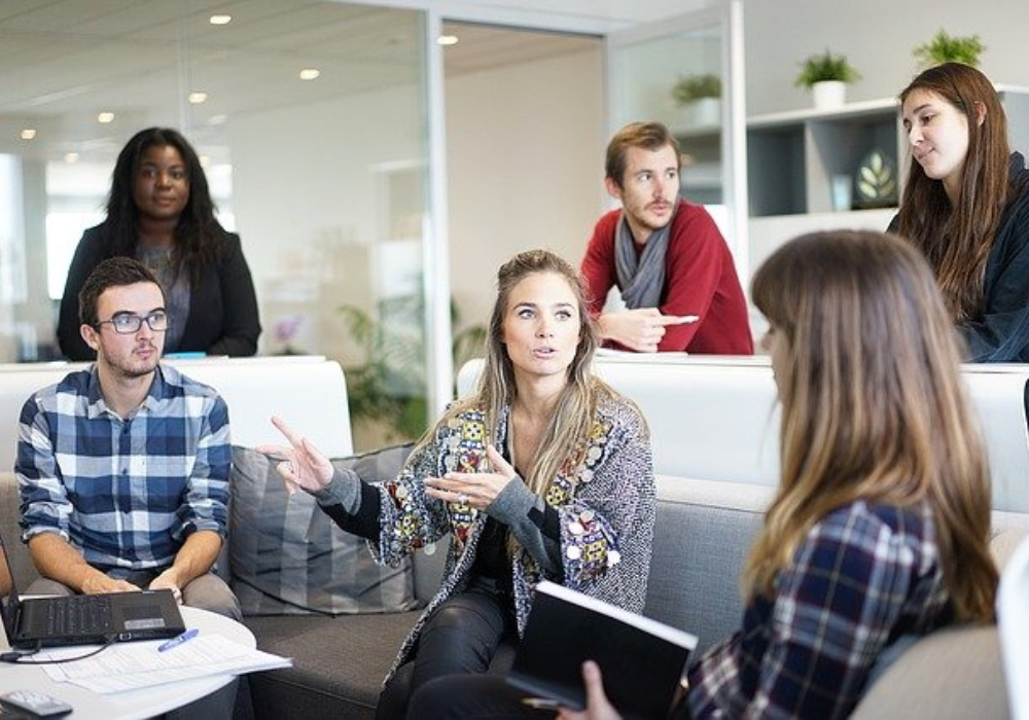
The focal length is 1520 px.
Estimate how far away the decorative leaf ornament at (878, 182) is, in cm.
632.8
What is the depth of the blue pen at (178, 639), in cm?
234.4
